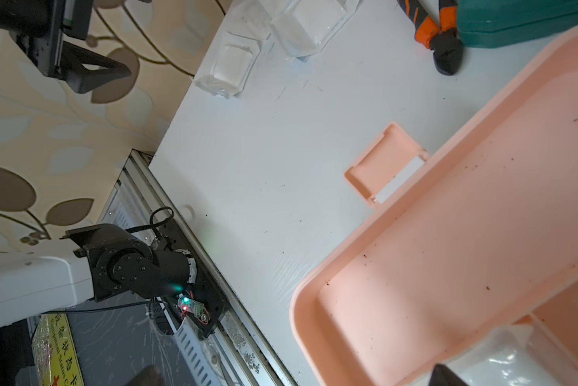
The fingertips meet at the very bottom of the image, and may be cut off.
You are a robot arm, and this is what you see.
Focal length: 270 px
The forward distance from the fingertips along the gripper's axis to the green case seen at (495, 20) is 21.8 cm.
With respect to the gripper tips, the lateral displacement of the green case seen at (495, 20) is 17.3 cm to the right.
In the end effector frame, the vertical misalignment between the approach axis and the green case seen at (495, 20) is 13.6 cm up.
